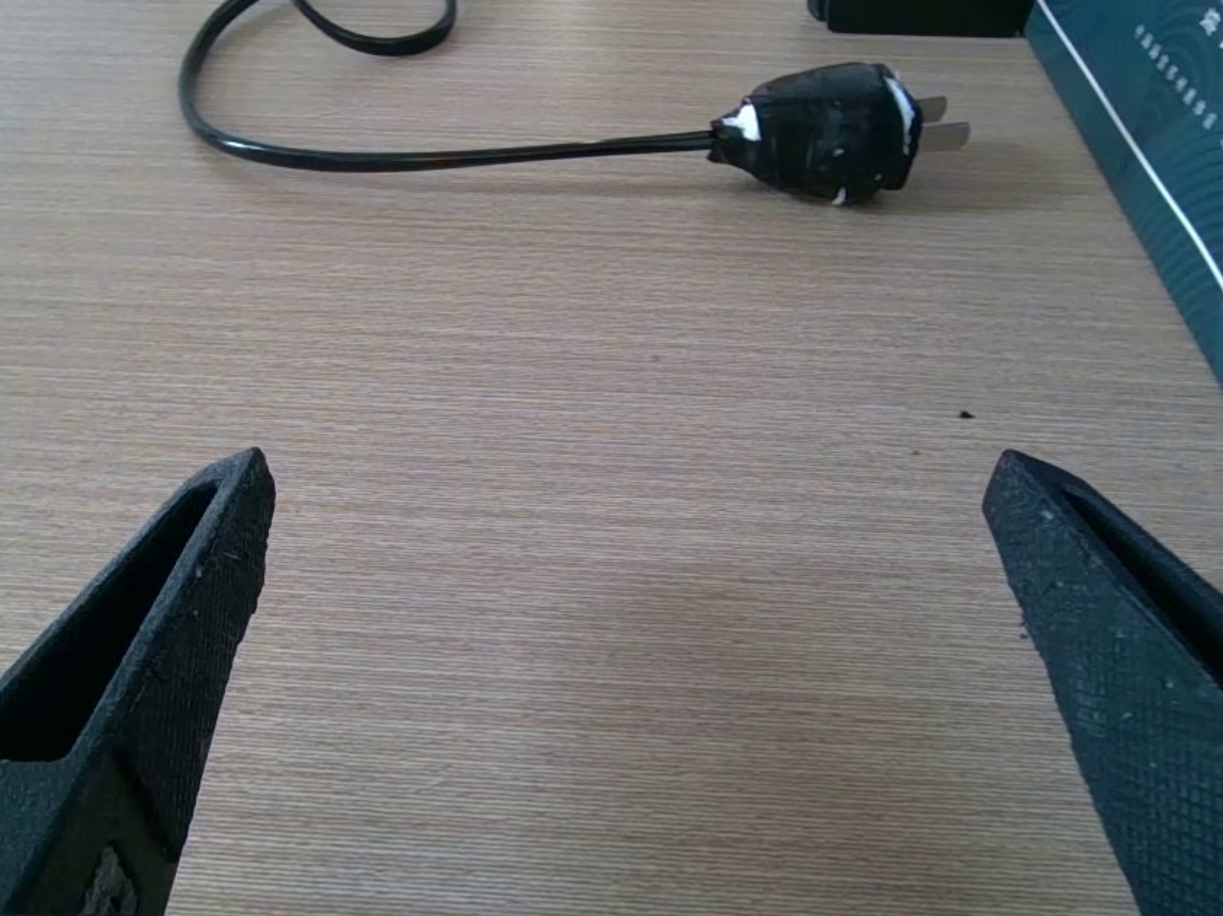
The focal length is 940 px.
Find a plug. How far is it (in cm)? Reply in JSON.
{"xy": [827, 132], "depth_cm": 21.5}
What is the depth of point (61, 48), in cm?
28.4
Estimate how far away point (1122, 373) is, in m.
0.191
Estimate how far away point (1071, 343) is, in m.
0.197
